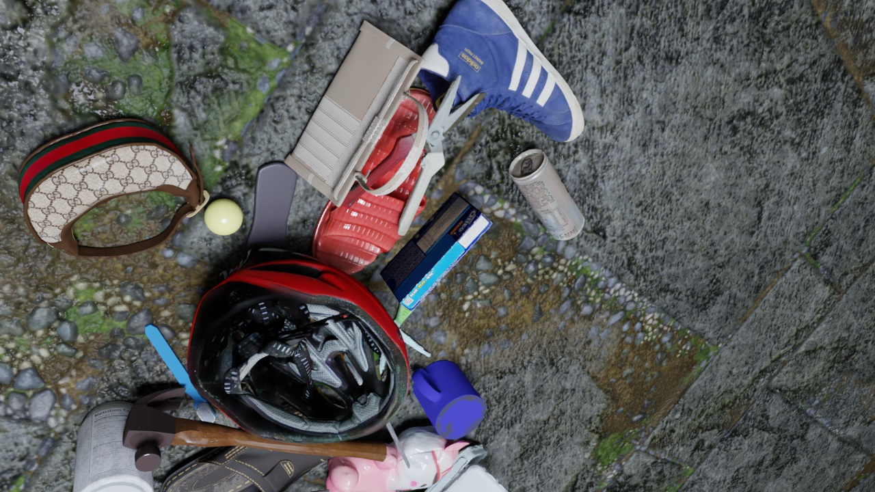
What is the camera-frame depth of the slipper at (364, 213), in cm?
74.2
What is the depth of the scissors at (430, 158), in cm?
68.2
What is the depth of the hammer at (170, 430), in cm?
77.2
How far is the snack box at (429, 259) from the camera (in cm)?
79.4
